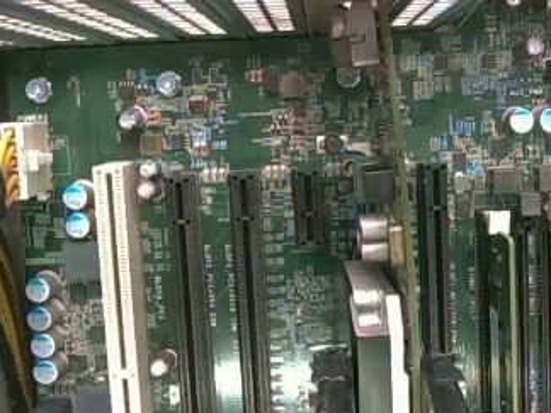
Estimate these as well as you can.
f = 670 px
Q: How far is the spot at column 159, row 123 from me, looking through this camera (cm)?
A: 22.3 cm
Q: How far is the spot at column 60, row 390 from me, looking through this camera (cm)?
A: 23.6 cm
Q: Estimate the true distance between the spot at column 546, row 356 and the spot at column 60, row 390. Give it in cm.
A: 16.4 cm
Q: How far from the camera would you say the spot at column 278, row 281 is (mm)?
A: 228 mm
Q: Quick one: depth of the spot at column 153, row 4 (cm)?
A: 14.3 cm
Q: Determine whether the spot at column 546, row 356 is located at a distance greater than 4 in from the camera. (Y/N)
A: Y
